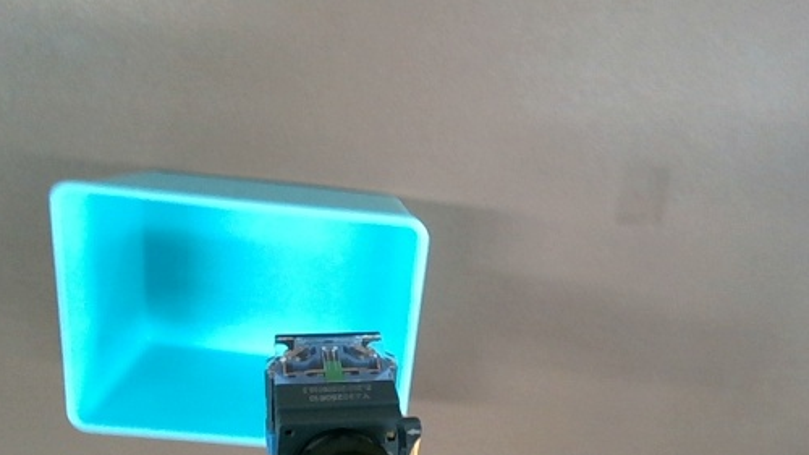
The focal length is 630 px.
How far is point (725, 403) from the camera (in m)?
0.356
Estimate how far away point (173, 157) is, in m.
0.303
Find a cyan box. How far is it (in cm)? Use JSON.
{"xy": [185, 271], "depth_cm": 32.2}
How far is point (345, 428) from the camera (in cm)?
16.0
